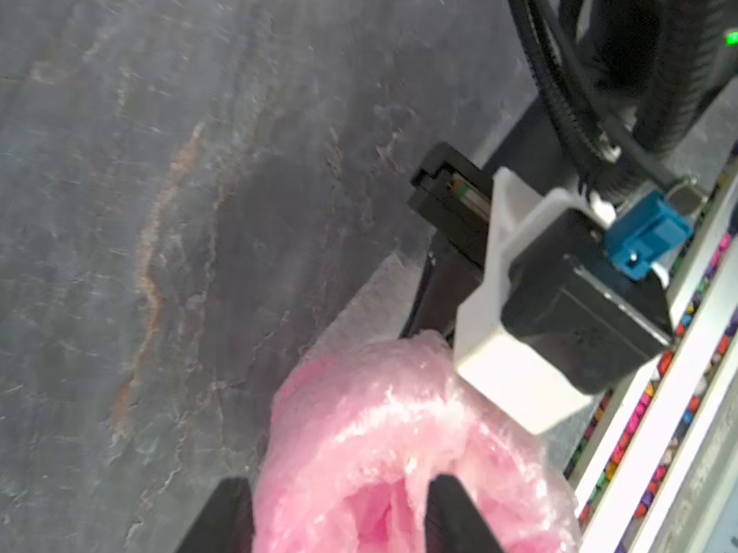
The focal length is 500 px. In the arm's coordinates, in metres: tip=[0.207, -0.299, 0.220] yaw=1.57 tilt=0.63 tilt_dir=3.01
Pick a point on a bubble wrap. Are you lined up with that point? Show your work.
Bubble wrap: at (380, 420)
Going straight down, the gripper lands at: (316, 453)
Gap right in the picture ~ 0.016 m
Gap up in the picture ~ 0.009 m
Picture right, in the arm's axes = (cos(yaw), sin(yaw)) = (cos(1.57), sin(1.57)) = (0.001, 1.000)
Picture up, in the arm's axes = (-sin(yaw), cos(yaw)) = (-1.000, 0.001)
Move = gap right * picture right + gap up * picture up = 0.016 * (0.001, 1.000) + 0.009 * (-1.000, 0.001) = (-0.009, 0.016) m
Goal = tip + move = (0.207, -0.299) + (-0.009, 0.016) = (0.198, -0.283) m
Distance to move = sqrt((-0.009)**2 + 0.016**2) = 0.018 m
Lined up (within 0.02 m)? 0.018 < 0.02, so yes
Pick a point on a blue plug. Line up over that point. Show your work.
Blue plug: at (650, 229)
Going straight down, the gripper lands at: (316, 453)
Gap right in the picture ~ 0.077 m
Gap up in the picture ~ 0.052 m
Picture right, in the arm's axes = (cos(yaw), sin(yaw)) = (cos(1.57), sin(1.57)) = (0.001, 1.000)
Picture up, in the arm's axes = (-sin(yaw), cos(yaw)) = (-1.000, 0.001)
Move = gap right * picture right + gap up * picture up = 0.077 * (0.001, 1.000) + 0.052 * (-1.000, 0.001) = (-0.052, 0.077) m
Goal = tip + move = (0.207, -0.299) + (-0.052, 0.077) = (0.155, -0.222) m
Distance to move = sqrt((-0.052)**2 + 0.077**2) = 0.093 m
Lined up before the move (within 0.02 m)? 0.093 >= 0.02, so no
